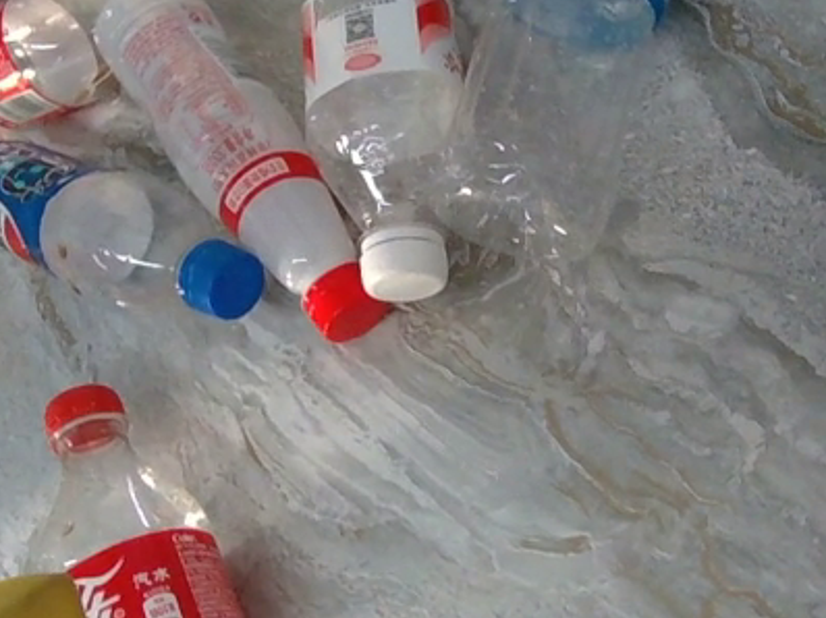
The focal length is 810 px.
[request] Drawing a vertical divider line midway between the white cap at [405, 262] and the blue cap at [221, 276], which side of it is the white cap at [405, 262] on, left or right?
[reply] Right.
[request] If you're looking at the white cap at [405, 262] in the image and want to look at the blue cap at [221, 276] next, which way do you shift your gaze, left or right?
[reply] Left.
